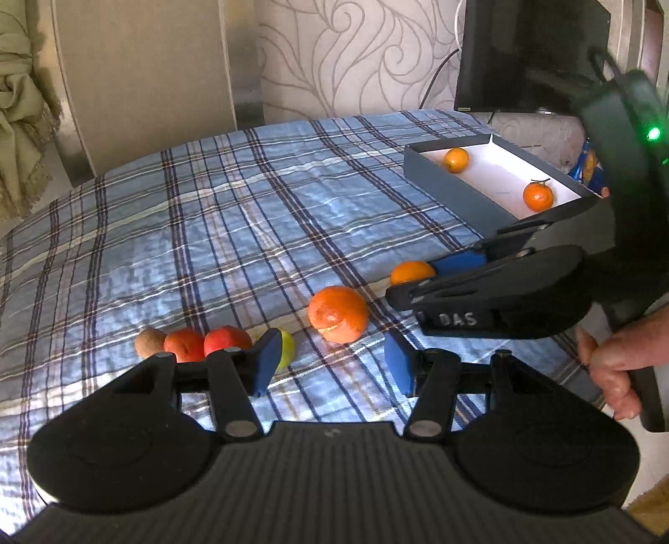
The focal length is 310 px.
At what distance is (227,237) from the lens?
29.0 cm

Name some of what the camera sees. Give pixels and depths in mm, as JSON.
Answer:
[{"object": "dark screen", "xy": [531, 50], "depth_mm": 586}]

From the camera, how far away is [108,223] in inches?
12.36

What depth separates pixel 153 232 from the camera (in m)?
0.298

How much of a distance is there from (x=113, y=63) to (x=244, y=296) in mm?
456

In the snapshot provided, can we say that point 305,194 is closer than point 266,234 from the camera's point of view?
No

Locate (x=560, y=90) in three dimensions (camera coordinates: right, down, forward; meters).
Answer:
(0.771, -0.589, 0.734)

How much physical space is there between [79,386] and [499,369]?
0.271 meters

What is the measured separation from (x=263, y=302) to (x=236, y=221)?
113 mm

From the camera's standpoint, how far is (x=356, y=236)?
0.937 ft

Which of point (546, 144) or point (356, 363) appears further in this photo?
point (546, 144)

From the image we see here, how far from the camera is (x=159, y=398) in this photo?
0.066m

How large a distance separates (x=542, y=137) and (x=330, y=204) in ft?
3.737

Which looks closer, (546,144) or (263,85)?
(263,85)

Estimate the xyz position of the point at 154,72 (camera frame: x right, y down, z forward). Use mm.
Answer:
(-291, -310, 376)

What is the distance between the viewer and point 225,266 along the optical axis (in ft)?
0.855

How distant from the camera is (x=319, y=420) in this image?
6.32 inches

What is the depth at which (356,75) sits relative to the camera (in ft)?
1.896
